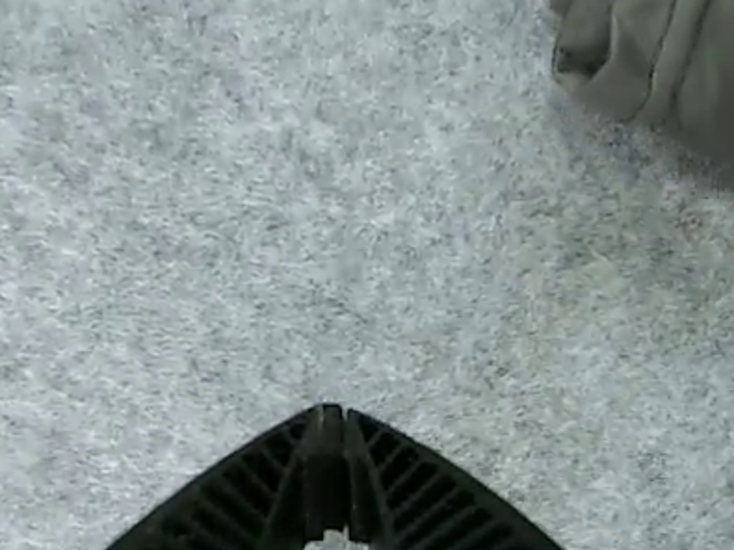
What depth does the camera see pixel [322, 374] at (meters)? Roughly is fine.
~0.21 meters
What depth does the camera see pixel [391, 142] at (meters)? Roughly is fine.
~0.19 meters
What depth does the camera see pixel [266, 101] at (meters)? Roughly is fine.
~0.19 meters
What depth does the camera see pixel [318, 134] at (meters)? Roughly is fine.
~0.19 meters
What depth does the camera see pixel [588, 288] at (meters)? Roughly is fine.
~0.20 meters
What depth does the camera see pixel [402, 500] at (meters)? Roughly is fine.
~0.11 meters
